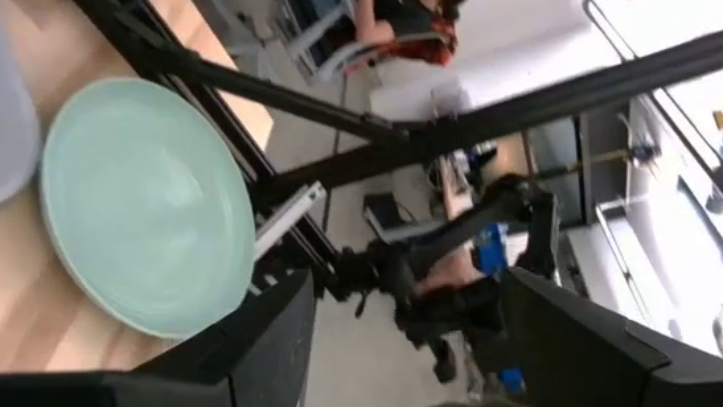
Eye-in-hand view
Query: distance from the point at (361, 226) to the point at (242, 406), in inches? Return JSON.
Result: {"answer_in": 131.0}
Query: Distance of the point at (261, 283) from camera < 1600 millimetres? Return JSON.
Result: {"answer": true}
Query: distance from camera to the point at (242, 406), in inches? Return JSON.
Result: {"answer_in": 2.4}
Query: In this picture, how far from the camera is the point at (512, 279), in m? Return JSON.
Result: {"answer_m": 0.098}
